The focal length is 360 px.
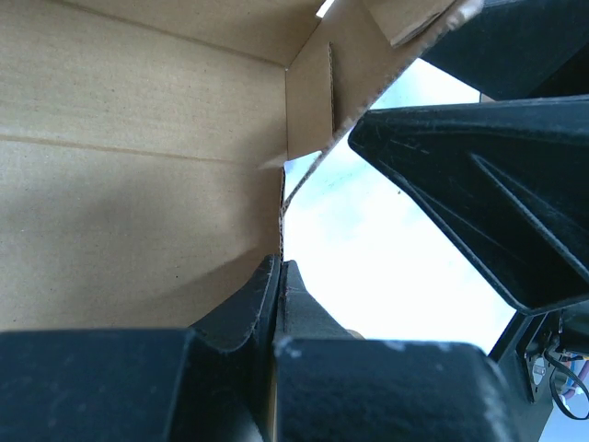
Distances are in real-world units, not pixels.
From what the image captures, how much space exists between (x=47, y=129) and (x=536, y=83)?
0.626 ft

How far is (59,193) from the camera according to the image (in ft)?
0.42

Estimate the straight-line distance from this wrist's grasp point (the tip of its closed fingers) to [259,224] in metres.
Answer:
0.03

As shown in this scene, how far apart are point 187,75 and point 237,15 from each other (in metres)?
0.03

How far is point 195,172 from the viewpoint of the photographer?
0.515 ft

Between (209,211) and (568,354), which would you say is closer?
(209,211)

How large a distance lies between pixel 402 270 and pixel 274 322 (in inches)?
6.80

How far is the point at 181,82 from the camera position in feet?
0.50

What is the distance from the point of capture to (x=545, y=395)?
1.278 feet

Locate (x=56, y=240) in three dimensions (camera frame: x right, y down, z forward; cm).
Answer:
(-8.5, 0.6, 12.9)

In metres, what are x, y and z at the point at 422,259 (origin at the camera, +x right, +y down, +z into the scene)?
(0.092, 0.024, 0.254)

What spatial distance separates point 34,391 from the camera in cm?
3.0

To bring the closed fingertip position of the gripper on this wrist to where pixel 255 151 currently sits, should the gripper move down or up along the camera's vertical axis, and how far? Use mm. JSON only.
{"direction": "up", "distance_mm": 52}

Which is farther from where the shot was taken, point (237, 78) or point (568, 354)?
point (568, 354)

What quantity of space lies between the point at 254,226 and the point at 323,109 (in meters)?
0.06

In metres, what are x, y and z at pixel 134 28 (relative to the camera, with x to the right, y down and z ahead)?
(-0.063, -0.079, 0.143)

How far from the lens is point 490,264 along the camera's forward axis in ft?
0.35

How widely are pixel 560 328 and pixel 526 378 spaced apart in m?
0.07

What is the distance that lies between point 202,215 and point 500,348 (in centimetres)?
31.5

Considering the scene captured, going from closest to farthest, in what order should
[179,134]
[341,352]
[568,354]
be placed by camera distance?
[341,352] < [179,134] < [568,354]

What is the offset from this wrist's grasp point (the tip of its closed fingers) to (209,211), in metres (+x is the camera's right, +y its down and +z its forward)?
(-0.032, -0.023, 0.011)

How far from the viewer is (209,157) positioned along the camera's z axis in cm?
16.1

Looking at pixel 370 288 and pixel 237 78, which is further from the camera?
pixel 370 288

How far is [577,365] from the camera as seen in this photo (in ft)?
1.40

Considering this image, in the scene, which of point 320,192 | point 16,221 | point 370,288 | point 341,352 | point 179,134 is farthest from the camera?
point 370,288

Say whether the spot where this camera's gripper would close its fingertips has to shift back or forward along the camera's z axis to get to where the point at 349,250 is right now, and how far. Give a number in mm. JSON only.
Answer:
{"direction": "forward", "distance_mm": 59}

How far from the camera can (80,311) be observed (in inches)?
5.20
